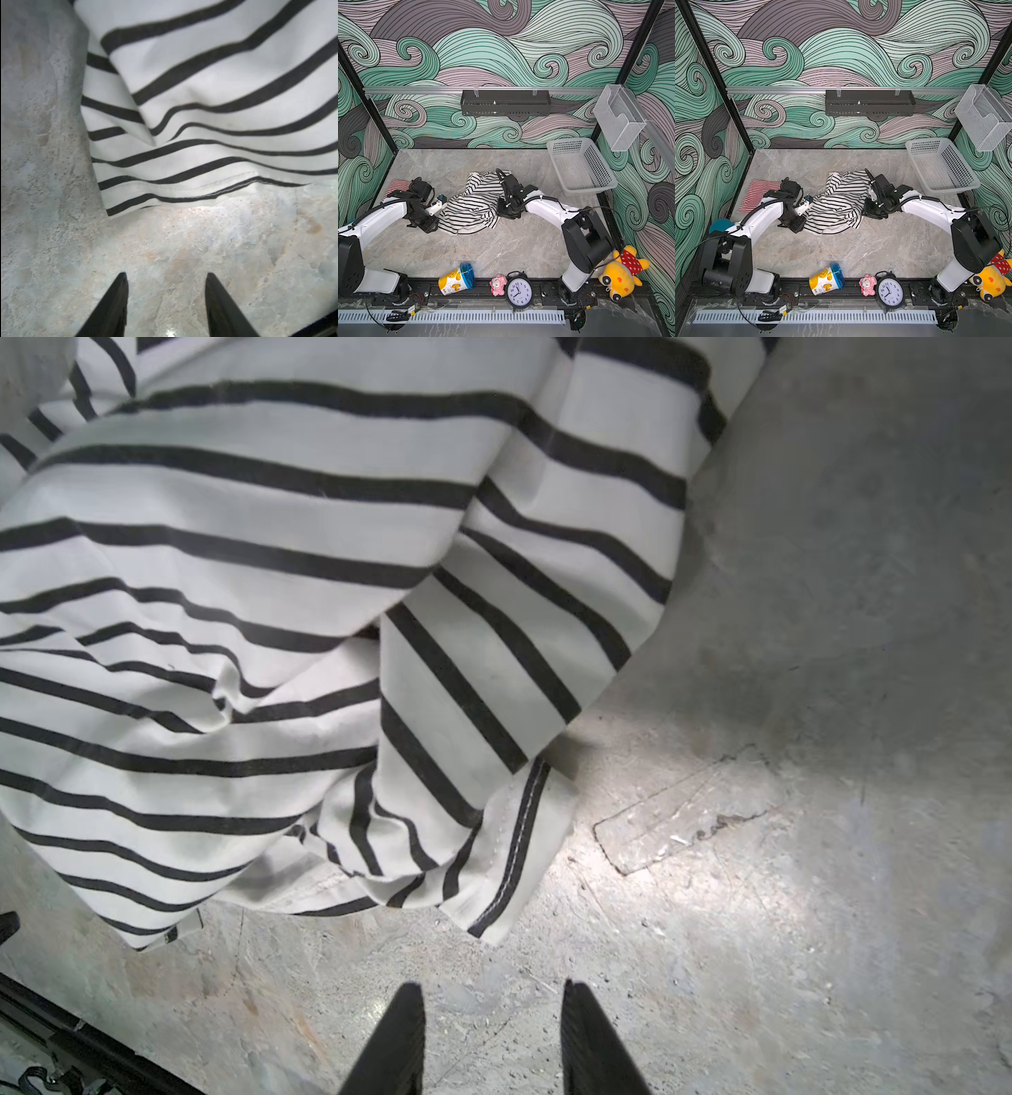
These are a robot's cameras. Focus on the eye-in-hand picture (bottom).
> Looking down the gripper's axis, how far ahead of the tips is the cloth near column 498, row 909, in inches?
2.0
